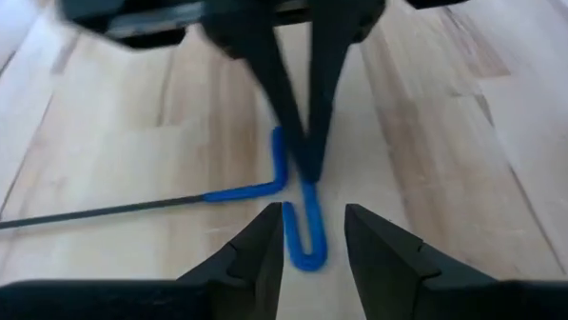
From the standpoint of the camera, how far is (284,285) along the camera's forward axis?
0.419 ft

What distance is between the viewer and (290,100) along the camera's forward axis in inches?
6.09

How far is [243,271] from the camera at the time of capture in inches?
2.39

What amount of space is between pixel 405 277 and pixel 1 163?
0.711ft

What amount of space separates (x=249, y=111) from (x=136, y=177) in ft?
0.234

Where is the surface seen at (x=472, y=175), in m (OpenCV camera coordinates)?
(0.092, 0.008, 0.149)

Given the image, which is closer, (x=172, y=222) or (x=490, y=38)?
(x=172, y=222)

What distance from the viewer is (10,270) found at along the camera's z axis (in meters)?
0.139

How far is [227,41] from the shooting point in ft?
0.453

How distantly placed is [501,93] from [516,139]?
0.033 meters

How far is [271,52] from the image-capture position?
141 millimetres

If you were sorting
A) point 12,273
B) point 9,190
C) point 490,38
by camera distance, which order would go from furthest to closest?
point 490,38
point 9,190
point 12,273

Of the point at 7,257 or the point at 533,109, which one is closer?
the point at 7,257

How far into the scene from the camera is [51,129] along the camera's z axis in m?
0.185

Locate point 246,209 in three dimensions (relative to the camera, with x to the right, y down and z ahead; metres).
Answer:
(-0.018, 0.024, 0.148)

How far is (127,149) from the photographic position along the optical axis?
0.567ft

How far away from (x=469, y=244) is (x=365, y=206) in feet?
0.152

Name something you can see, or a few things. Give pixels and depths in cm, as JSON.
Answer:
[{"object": "long thin black shaft", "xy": [83, 214], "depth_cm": 15.2}, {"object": "blue bent handle", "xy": [309, 261], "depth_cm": 13.1}]
